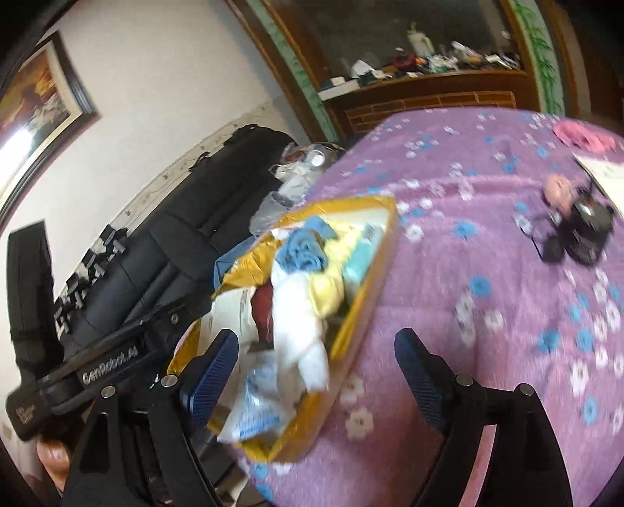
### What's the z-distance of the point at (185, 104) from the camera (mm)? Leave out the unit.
1033

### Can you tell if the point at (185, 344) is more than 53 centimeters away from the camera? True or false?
false

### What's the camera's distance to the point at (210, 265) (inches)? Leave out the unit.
39.8

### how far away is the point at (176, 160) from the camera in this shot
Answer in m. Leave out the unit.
1.098

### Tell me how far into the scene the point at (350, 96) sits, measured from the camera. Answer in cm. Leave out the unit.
109.7

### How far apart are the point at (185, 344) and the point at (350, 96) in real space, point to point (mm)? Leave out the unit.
1402

